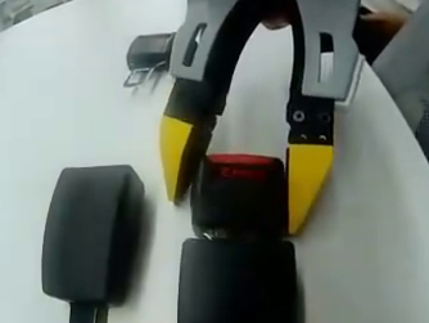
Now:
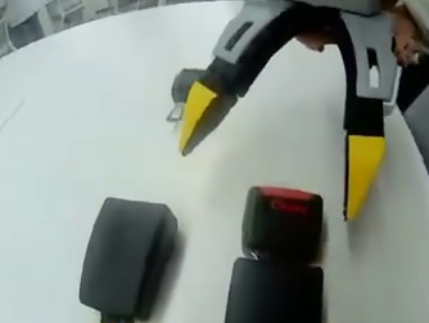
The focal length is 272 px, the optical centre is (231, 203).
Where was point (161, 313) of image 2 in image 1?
[137, 290]
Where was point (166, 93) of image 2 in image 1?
[121, 62]
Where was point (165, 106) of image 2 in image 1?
[120, 73]
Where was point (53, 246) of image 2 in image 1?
[12, 237]
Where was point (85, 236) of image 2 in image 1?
[44, 220]
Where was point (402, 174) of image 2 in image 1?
[378, 121]
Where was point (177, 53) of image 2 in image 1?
[130, 27]
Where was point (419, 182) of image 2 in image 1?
[396, 128]
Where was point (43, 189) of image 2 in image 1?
out of view
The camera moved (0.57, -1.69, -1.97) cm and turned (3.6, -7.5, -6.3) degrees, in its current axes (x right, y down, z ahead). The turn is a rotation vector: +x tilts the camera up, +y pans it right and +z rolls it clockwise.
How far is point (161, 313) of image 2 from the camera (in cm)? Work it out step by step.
Same point in image 1: (137, 290)
Lens distortion: too large to triangulate
Depth ~ 15.7 cm
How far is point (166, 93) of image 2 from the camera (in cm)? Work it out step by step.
Same point in image 1: (121, 62)
Lens distortion: too large to triangulate
Depth ~ 29.4 cm
